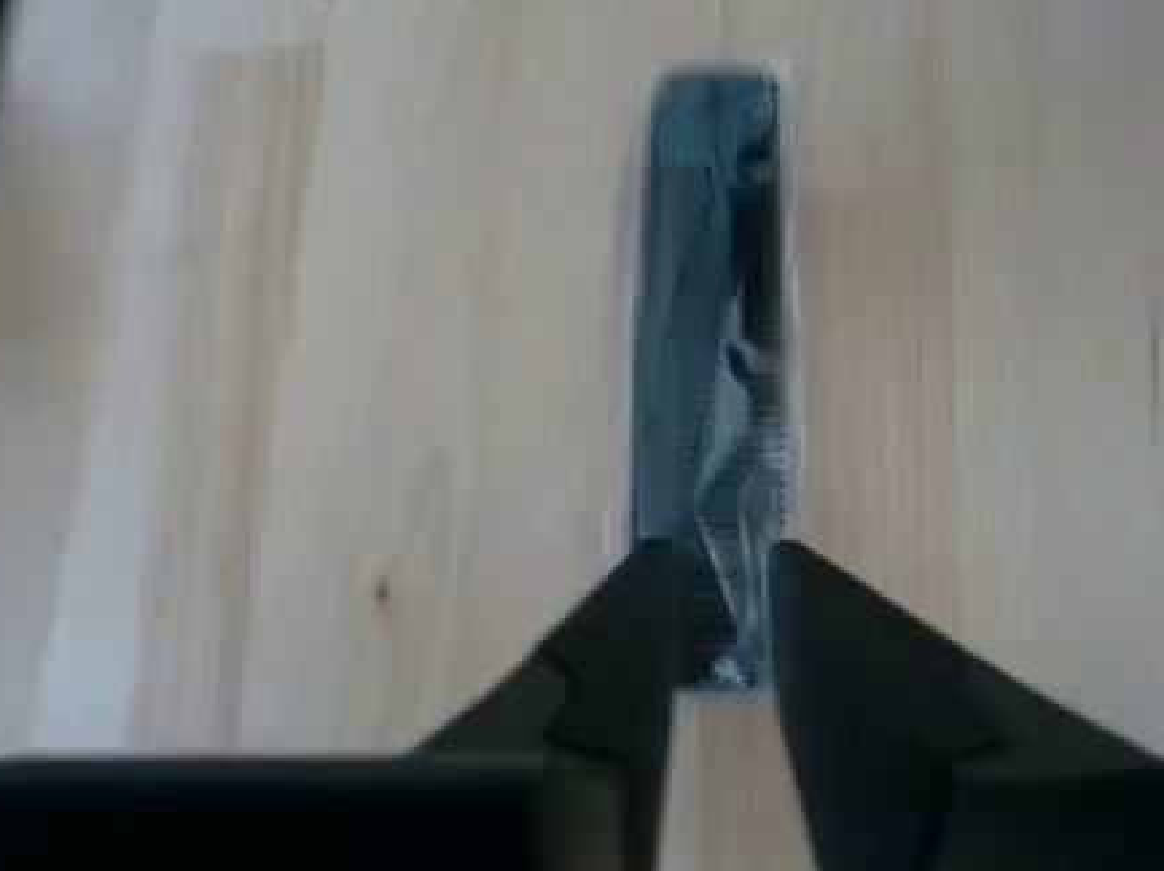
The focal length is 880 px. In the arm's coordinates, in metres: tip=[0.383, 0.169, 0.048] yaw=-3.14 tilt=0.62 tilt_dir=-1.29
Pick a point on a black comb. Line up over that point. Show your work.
Black comb: pixel (716, 302)
Going straight down, the gripper lands at: (761, 599)
Error right in the image ≈ -0.005 m
Error up in the image ≈ 0.049 m
Image right, in the arm's axes = (cos(yaw), sin(yaw)) = (cos(-3.14), sin(-3.14)) = (-1.000, -0.002)
Image up, in the arm's axes = (-sin(yaw), cos(yaw)) = (0.002, -1.000)
Move = error right × image right + error up × image up = -0.005 × (-1.000, -0.002) + 0.049 × (0.002, -1.000) = (0.005, -0.049) m
Target = tip + move = (0.383, 0.169) + (0.005, -0.049) = (0.388, 0.120) m
Distance to move = √(0.005² + (-0.049)²) = 0.049 m
Lined up before the move (within 0.02 m)? 0.049 ≥ 0.02, so no
